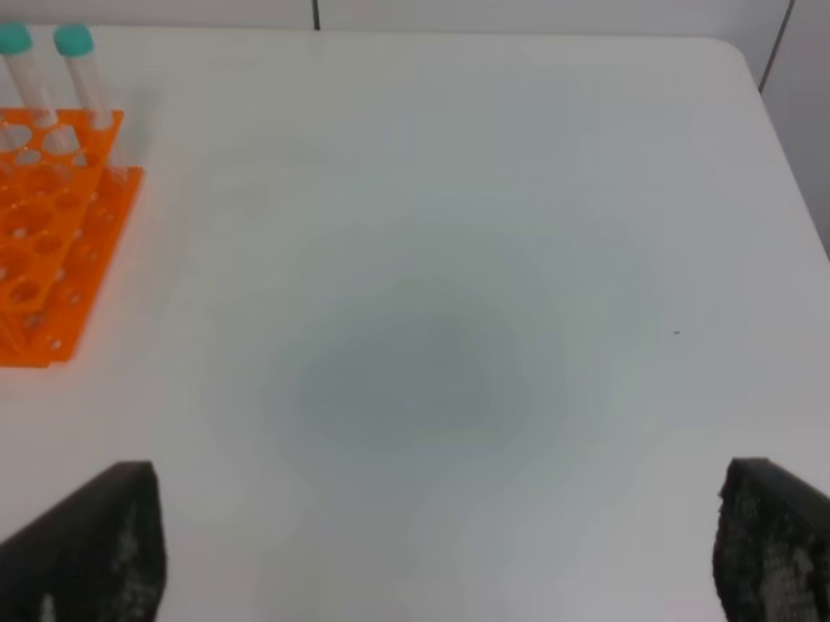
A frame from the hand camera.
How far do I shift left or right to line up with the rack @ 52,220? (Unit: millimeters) Left: 194 mm.
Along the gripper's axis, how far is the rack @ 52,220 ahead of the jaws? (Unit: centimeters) Approx. 33.2 cm.
